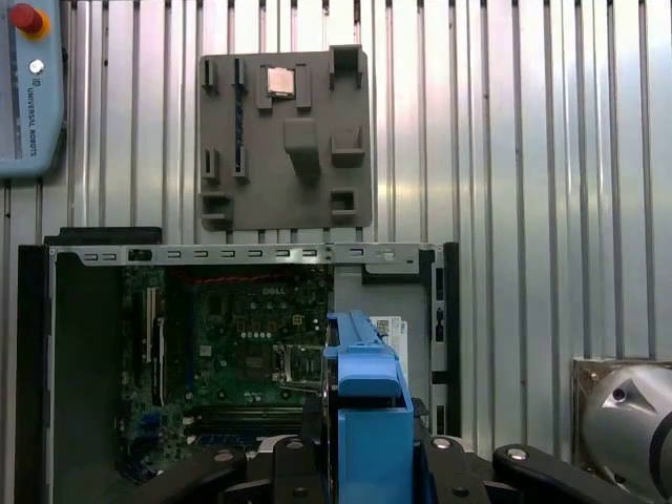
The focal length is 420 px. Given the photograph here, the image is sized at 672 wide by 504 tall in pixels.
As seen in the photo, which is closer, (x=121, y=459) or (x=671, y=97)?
(x=121, y=459)

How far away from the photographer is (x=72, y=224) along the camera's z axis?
1.701 feet

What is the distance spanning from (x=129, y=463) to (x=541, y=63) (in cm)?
68.1

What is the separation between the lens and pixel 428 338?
345 mm

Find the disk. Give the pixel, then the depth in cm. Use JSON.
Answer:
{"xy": [368, 420], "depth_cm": 11.9}

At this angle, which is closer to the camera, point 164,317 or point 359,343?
point 359,343

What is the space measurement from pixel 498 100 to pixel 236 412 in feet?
1.626

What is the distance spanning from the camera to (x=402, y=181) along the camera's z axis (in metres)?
0.516

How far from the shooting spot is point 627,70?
1.706 feet

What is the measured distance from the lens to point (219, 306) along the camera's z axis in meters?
0.491

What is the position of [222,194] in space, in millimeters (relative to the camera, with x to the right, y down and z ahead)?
(-125, -70, 470)

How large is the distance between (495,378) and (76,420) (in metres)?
0.453

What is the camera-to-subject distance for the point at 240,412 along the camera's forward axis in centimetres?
48.4

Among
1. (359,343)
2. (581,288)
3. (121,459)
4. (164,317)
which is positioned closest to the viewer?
(359,343)

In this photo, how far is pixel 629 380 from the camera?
471 mm

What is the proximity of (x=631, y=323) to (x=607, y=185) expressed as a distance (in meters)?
0.174

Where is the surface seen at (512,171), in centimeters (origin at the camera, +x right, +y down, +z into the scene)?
(22.3, -10.6, 51.6)

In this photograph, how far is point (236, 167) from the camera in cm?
48.4
